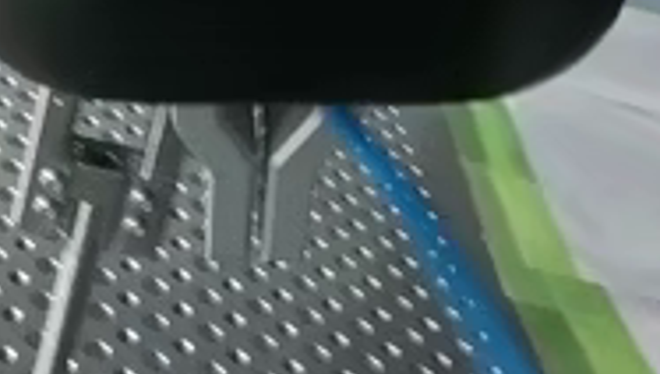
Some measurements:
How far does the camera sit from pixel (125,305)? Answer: roughly 37.5 cm
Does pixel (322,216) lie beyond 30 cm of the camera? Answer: yep
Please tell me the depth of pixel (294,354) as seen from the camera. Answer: roughly 38.5 cm
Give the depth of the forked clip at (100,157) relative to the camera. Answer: roughly 21.9 cm
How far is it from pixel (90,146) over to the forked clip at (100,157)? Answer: roughly 0.3 cm
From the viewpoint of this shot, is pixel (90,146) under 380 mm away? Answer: yep
